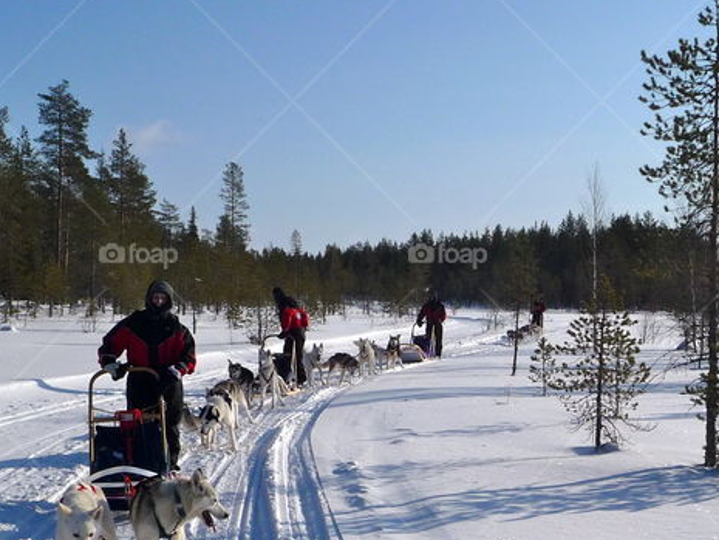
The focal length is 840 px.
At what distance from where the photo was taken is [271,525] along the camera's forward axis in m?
7.86

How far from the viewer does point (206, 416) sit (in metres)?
12.2

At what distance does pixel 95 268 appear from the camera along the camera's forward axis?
47.7 metres

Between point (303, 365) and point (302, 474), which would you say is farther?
point (303, 365)

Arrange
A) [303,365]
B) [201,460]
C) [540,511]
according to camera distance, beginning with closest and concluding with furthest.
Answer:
[540,511] < [201,460] < [303,365]

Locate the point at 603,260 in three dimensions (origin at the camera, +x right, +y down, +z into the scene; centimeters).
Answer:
(1431, -49, 4861)

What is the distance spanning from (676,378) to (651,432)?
13.3 metres

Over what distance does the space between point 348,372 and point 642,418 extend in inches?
316

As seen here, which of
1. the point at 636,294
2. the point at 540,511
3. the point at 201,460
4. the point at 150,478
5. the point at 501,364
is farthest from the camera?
the point at 636,294

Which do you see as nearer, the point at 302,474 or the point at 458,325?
the point at 302,474

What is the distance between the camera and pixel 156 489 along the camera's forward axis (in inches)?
238

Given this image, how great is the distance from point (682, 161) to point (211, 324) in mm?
37857

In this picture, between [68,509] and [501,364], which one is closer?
[68,509]

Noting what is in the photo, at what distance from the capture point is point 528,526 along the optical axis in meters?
8.12

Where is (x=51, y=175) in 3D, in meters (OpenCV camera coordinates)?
(-17.42, -5.20, 50.00)

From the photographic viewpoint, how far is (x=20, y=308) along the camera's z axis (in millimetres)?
43631

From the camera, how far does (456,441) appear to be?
13.4m

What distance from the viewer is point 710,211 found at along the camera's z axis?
1262 cm

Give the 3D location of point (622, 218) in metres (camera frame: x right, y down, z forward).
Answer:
(18.18, -3.46, 57.57)

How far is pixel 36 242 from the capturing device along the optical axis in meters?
48.7

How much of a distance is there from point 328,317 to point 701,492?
50.4 meters

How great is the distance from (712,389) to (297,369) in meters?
9.99

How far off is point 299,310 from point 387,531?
451 inches
